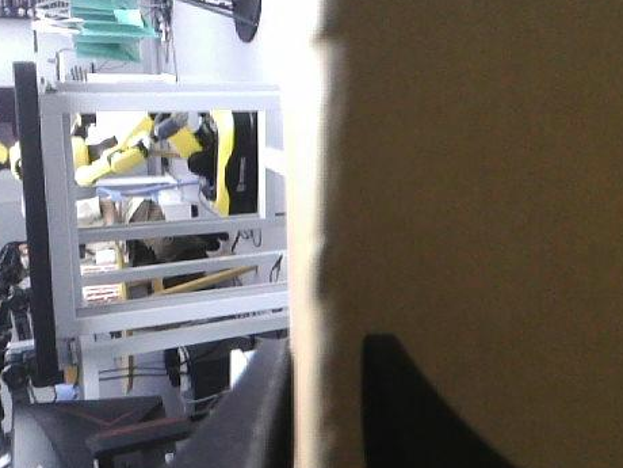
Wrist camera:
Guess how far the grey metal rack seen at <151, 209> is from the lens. 2.86 m.
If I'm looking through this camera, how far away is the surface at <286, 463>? 0.10 m.
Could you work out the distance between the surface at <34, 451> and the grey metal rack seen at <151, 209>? 1.08 m.
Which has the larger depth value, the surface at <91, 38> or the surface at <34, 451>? The surface at <91, 38>.
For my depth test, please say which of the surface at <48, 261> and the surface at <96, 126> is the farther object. The surface at <96, 126>.
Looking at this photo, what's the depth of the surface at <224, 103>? 1.47 m.
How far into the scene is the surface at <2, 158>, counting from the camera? 2.92 m.
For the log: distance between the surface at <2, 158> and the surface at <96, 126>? 0.63 m.
